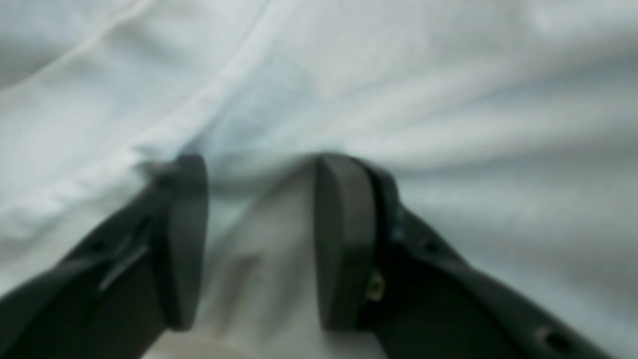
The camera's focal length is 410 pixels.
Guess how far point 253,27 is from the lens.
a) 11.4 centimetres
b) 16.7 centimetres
a
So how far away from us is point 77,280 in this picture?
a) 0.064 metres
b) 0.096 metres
a
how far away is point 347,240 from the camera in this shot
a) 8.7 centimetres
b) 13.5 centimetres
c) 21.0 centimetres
a
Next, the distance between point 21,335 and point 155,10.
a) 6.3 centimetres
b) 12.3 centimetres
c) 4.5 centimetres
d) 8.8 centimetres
d
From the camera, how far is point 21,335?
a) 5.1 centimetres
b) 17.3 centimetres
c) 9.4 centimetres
a
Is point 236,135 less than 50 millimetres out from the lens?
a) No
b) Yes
a
